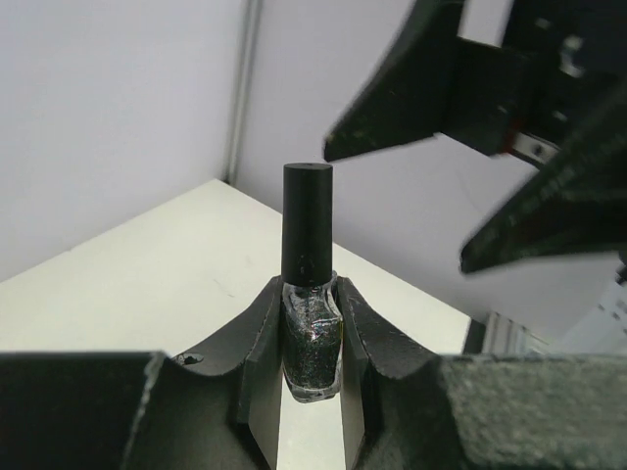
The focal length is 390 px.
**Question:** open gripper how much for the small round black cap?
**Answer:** roughly 0.015 meters

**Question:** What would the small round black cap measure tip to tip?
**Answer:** roughly 0.039 meters

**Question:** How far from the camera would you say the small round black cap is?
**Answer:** roughly 0.114 meters

